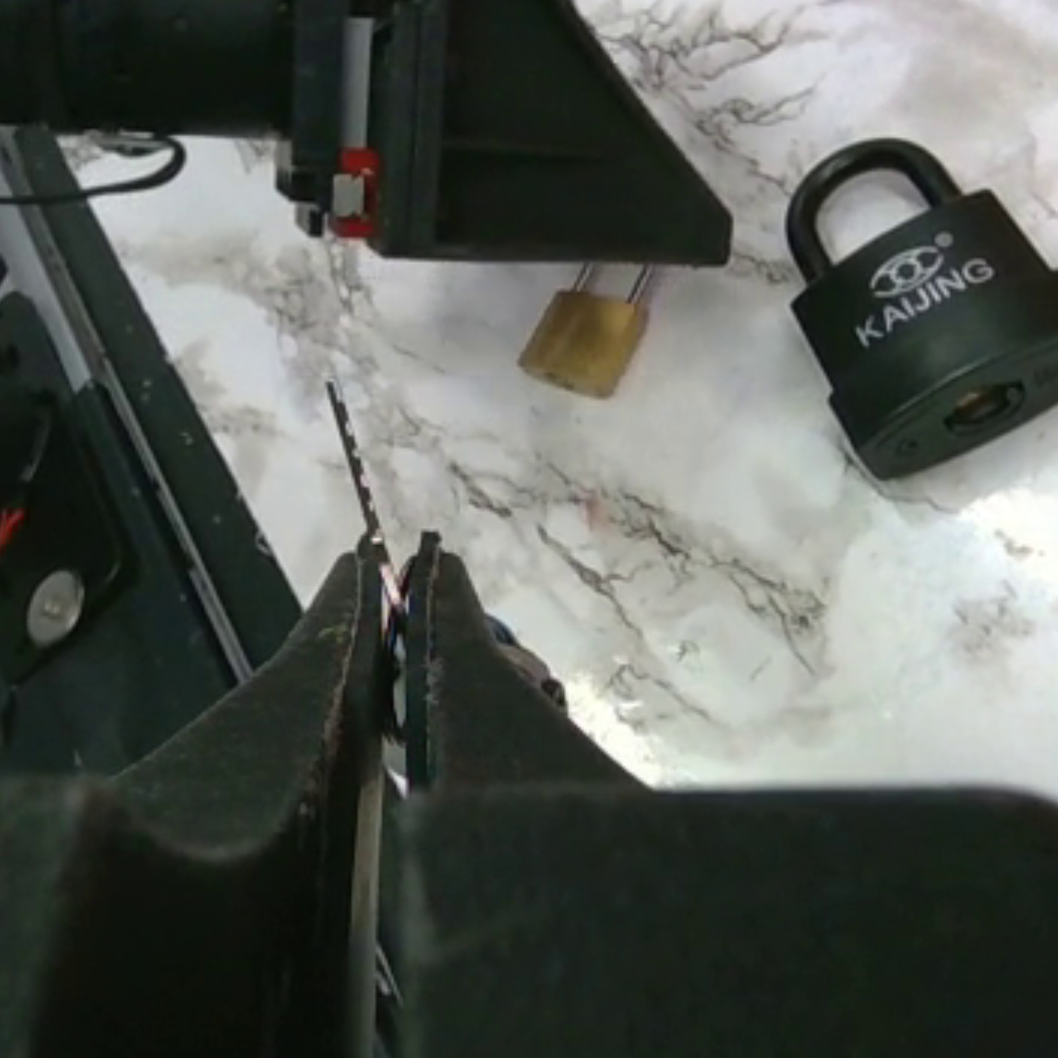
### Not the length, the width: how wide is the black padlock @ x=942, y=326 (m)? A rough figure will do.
Roughly 0.05 m.

